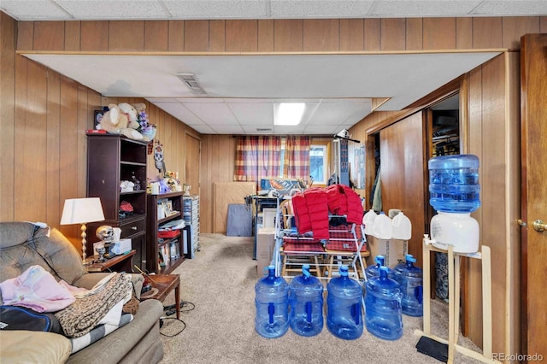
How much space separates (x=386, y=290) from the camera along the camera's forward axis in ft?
6.45

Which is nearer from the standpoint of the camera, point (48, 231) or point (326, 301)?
point (48, 231)

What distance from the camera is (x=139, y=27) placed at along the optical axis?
1604 mm

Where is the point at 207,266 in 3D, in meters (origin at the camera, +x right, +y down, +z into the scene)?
(-0.99, 1.26, 3.27)

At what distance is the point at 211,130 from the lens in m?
4.65

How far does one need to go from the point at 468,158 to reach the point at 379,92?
0.98 meters

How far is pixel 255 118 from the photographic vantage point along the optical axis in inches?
149

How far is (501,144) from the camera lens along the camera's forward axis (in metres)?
1.57

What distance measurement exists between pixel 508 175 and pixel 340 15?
1625 millimetres

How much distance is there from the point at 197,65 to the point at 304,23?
87cm

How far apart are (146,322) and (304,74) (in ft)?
6.99

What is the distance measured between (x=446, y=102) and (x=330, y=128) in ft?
7.38

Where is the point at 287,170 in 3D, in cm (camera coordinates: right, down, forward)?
(33, -27, 514)

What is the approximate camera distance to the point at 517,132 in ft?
4.99

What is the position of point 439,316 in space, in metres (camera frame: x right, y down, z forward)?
(1.59, 1.28, 2.09)

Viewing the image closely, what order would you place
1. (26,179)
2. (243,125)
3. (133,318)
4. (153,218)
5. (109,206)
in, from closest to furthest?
(133,318) → (26,179) → (109,206) → (153,218) → (243,125)

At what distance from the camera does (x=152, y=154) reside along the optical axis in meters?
3.23

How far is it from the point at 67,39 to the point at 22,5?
0.83ft

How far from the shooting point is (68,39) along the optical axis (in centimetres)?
161

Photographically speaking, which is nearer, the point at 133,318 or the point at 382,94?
the point at 133,318

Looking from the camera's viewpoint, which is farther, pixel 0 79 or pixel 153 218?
pixel 153 218

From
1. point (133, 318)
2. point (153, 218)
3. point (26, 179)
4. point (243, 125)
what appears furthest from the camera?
point (243, 125)

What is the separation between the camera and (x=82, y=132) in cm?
216
